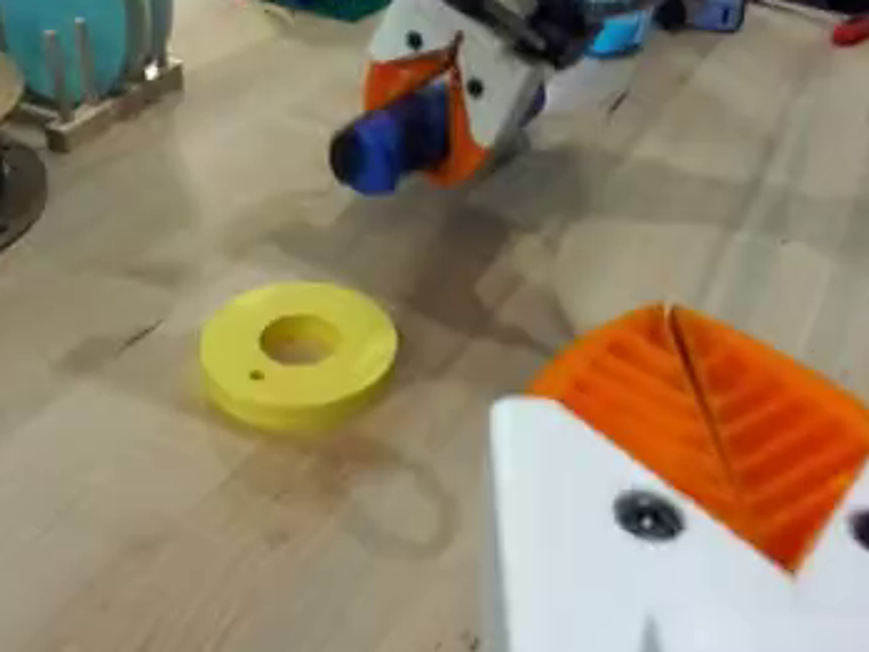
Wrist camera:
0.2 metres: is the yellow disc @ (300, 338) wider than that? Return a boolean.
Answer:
False
